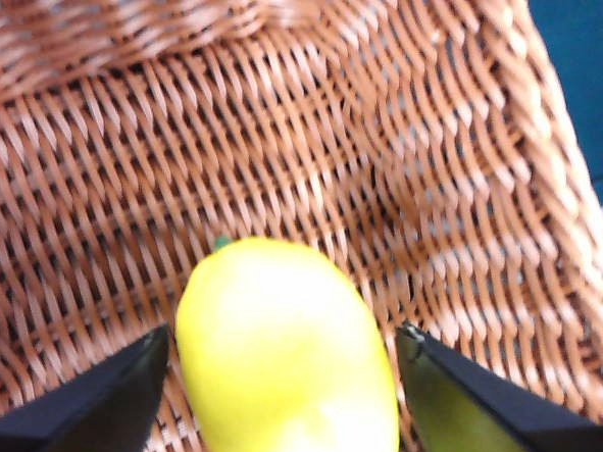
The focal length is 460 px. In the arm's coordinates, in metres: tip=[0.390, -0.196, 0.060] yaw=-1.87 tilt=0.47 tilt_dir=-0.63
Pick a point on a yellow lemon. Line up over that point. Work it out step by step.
Yellow lemon: pixel (287, 368)
Where the gripper would land: (287, 356)
Error right in the picture ≈ -0.002 m
Error up in the picture ≈ -0.001 m
Picture right, in the arm's axes = (cos(yaw), sin(yaw)) = (cos(-1.87), sin(-1.87)) = (-0.295, -0.956)
Picture up, in the arm's axes = (-sin(yaw), cos(yaw)) = (0.956, -0.295)
Move = error right * picture right + error up * picture up = -0.002 * (-0.295, -0.956) + (-0.001) * (0.956, -0.295) = (0.000, 0.002) m
Goal = tip + move = (0.390, -0.196) + (0.000, 0.002) = (0.390, -0.194) m
Length of the move = sqrt(0.000^2 + 0.002^2) = 0.002 m
Lined up before moving (within 0.02 m)? 0.002 < 0.02, so yes
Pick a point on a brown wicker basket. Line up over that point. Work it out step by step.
Brown wicker basket: pixel (255, 152)
Where the gripper would land: (287, 356)
Error right in the picture ≈ -0.004 m
Error up in the picture ≈ 0.068 m
Picture right, in the arm's axes = (cos(yaw), sin(yaw)) = (cos(-1.87), sin(-1.87)) = (-0.295, -0.956)
Picture up, in the arm's axes = (-sin(yaw), cos(yaw)) = (0.956, -0.295)
Move = error right * picture right + error up * picture up = -0.004 * (-0.295, -0.956) + 0.068 * (0.956, -0.295) = (0.066, -0.016) m
Goal = tip + move = (0.390, -0.196) + (0.066, -0.016) = (0.456, -0.212) m
Length of the move = sqrt(0.066^2 + (-0.016)^2) = 0.068 m
Lined up before moving (within 0.02 m)? 0.068 >= 0.02, so no
